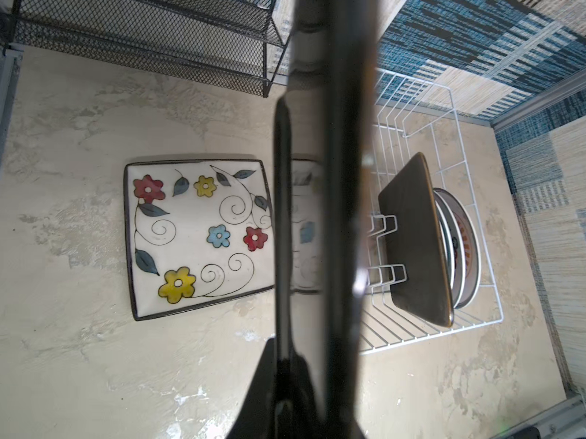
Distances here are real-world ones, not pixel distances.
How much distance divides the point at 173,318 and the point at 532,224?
958mm

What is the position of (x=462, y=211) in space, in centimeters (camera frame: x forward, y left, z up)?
(36.3, -25.6, 1.1)

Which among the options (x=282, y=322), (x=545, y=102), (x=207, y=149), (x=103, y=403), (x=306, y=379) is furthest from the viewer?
(x=545, y=102)

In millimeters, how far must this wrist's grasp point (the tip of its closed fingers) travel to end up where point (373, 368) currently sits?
434

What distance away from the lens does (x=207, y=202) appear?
1.319 ft

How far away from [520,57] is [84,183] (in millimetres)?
909

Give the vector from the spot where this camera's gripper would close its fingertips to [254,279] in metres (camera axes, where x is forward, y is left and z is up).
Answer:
(0.303, 0.063, -0.041)

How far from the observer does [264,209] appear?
42.7 centimetres

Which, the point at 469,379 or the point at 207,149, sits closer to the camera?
the point at 207,149

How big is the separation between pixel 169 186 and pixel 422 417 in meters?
0.593

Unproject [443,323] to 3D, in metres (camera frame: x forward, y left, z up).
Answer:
(0.280, -0.172, -0.111)

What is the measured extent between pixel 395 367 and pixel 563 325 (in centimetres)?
57.2

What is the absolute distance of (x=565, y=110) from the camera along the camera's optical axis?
2.102 ft

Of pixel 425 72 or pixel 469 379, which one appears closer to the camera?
pixel 469 379

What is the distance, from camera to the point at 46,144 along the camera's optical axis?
0.356 meters

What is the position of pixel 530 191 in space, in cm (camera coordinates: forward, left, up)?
(71.6, -71.1, 7.9)

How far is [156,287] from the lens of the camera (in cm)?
35.2

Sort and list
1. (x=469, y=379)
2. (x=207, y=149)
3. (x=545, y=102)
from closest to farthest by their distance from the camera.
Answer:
1. (x=207, y=149)
2. (x=469, y=379)
3. (x=545, y=102)

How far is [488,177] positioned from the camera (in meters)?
0.690

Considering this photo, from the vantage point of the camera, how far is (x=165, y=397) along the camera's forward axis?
0.342 meters

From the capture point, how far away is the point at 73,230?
346 millimetres

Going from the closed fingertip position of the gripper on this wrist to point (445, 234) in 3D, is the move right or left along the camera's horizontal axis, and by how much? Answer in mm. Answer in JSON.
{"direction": "right", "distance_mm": 208}

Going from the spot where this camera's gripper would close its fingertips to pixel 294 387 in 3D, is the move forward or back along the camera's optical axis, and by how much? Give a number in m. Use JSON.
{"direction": "back", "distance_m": 0.023}

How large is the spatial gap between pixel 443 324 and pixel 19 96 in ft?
2.084

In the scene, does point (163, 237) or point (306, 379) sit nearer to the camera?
point (306, 379)

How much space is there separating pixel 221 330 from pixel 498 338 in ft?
2.063

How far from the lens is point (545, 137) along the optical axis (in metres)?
0.681
